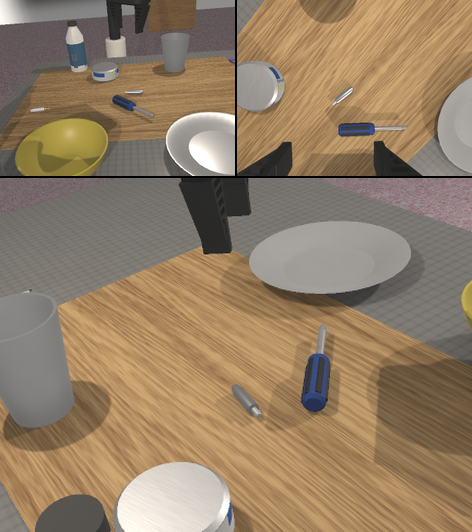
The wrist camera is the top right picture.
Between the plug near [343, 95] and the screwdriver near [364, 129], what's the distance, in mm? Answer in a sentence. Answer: The distance of the plug near [343, 95] from the screwdriver near [364, 129] is about 71 mm.
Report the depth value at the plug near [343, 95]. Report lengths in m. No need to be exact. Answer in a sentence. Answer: From where the picture was taken, the plug near [343, 95] is about 0.28 m away.
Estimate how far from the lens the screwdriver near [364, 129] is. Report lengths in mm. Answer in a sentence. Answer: The distance between the lens and the screwdriver near [364, 129] is 281 mm.
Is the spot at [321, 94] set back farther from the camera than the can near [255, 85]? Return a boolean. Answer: true
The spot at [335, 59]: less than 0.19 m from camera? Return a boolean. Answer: false
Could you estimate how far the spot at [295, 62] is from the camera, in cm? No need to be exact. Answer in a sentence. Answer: The camera is separated from the spot at [295, 62] by 28 cm.
